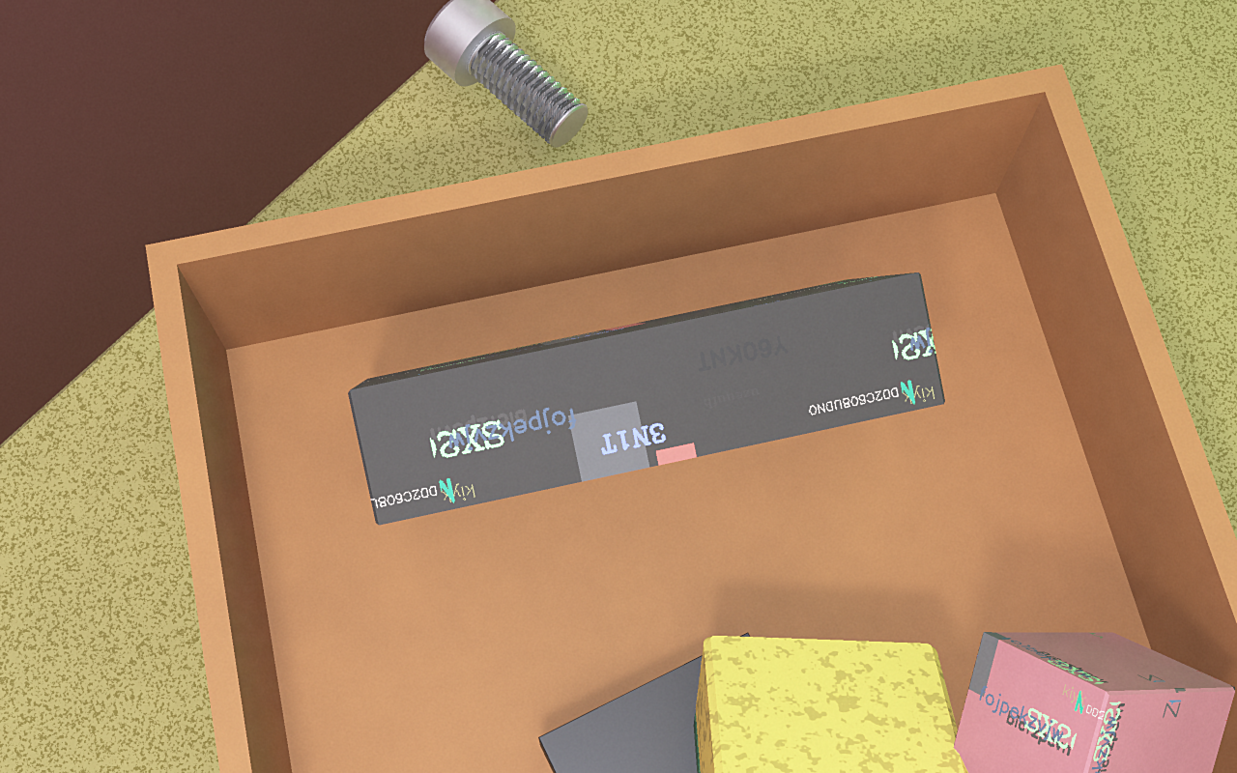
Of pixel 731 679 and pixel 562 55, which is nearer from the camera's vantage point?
pixel 731 679

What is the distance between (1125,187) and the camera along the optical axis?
0.611 metres

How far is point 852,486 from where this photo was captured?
1.859 ft

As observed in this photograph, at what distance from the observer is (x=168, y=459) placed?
57.1cm

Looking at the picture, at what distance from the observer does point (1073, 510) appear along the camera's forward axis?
56.4 cm

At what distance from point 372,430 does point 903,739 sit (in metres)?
0.173

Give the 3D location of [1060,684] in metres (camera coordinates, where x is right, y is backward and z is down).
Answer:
(0.117, -0.437, 0.079)

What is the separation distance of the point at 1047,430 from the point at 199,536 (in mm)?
287

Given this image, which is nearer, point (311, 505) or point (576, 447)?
point (576, 447)

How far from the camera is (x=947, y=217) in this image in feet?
1.977

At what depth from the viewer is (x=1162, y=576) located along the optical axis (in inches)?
20.70

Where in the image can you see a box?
(645,394)

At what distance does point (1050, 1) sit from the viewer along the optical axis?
638mm

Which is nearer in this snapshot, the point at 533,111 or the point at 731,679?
the point at 731,679

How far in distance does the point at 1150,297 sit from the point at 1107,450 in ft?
0.250

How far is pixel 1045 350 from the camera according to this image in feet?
1.919

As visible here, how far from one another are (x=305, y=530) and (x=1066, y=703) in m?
0.258

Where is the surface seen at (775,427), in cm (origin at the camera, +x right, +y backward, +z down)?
(4.6, -48.4, 1.2)
